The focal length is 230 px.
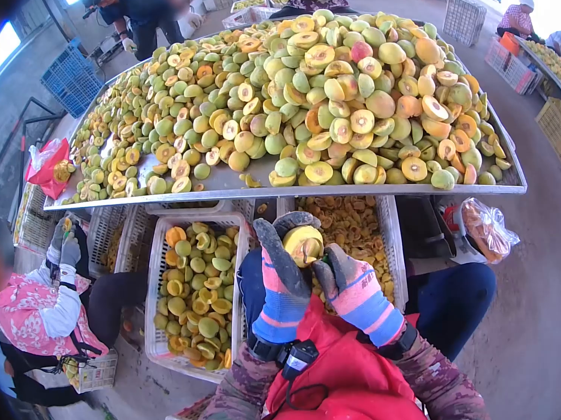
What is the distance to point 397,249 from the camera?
1.898ft

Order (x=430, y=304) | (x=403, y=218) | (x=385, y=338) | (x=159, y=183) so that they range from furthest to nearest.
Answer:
(x=403, y=218) > (x=159, y=183) > (x=430, y=304) > (x=385, y=338)

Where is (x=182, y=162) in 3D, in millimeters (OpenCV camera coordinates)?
(-298, -142, 642)

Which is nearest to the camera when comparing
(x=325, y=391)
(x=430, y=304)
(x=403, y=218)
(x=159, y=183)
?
(x=325, y=391)

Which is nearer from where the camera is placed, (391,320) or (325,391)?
(391,320)

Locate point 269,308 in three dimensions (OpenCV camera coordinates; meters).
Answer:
(-0.015, 0.122, 0.269)

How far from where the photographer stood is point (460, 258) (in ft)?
2.194

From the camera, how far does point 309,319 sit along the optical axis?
459 mm

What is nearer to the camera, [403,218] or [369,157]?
[369,157]

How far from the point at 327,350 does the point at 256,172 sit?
47.1cm

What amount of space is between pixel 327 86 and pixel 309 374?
1.931ft

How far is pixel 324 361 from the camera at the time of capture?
0.376 m

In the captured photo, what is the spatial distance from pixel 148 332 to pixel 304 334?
1.882 feet

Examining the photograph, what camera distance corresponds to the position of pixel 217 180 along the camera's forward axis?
63.9 centimetres

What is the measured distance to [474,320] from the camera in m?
0.301

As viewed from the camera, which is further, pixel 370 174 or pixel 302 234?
pixel 370 174

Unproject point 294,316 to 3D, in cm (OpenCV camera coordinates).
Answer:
(1.5, 13.6, 27.2)

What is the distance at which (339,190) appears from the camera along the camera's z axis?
1.605 feet

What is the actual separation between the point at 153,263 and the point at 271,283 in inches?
24.85

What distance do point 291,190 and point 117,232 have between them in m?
1.074

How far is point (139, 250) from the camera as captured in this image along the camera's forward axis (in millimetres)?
923

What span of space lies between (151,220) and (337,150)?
3.028ft

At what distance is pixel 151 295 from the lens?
2.217 ft
